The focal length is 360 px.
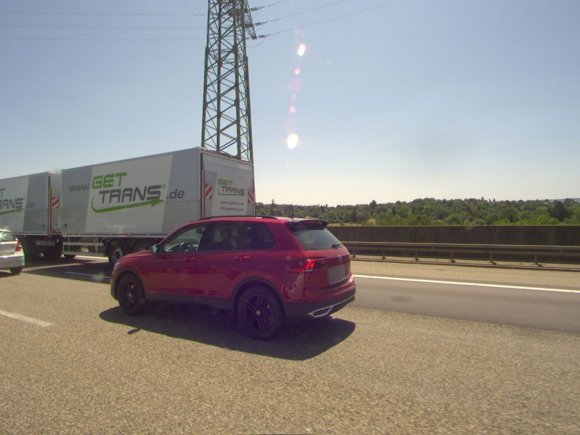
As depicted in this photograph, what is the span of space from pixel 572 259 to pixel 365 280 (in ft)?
27.8

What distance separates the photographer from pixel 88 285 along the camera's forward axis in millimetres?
8870

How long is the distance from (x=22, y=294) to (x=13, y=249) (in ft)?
14.3

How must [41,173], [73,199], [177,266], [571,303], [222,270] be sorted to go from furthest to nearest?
[41,173] > [73,199] > [571,303] > [177,266] > [222,270]

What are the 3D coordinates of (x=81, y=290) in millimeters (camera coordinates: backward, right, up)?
(-8289, -4977, -1679)

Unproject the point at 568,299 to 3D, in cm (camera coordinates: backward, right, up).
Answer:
(-743, 565, -161)

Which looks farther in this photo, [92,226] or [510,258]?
[510,258]

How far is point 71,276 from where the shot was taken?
10.6 m

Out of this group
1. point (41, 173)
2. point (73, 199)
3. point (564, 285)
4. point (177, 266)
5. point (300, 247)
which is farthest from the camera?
point (41, 173)

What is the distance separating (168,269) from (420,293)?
5.53 meters

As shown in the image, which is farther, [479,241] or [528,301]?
[479,241]

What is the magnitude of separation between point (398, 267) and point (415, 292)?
511 centimetres

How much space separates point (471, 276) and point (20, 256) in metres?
14.2

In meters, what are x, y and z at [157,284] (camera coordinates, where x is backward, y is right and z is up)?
(-5.62, -2.13, -1.03)

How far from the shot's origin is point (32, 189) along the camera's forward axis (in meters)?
14.7

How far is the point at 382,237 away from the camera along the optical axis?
16.3 meters

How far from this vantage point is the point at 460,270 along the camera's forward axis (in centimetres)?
1224

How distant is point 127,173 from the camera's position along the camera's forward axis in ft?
38.0

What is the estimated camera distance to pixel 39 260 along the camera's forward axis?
1550cm

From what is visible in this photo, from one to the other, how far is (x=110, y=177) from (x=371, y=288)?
9.32 m

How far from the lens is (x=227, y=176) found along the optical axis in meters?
10.9

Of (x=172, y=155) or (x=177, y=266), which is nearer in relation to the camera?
(x=177, y=266)

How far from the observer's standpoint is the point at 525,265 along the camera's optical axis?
498 inches
